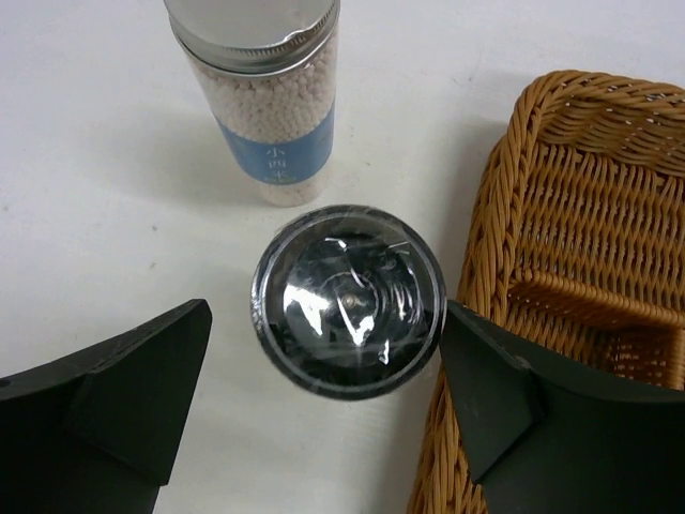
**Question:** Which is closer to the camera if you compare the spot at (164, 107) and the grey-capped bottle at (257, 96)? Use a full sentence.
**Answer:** Between the grey-capped bottle at (257, 96) and the spot at (164, 107), the nearer to the camera turns out to be the grey-capped bottle at (257, 96).

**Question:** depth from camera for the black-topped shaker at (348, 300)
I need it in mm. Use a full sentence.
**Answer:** The range from the camera to the black-topped shaker at (348, 300) is 132 mm.

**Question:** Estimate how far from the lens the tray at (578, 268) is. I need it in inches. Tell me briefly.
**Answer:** The tray at (578, 268) is at a depth of 10.4 in.

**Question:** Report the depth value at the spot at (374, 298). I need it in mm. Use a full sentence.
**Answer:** The distance between the lens and the spot at (374, 298) is 132 mm.

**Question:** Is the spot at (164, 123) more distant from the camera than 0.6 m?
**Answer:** no

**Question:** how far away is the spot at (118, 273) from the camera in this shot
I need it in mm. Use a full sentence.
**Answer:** Seen from the camera, the spot at (118, 273) lies at a depth of 263 mm.

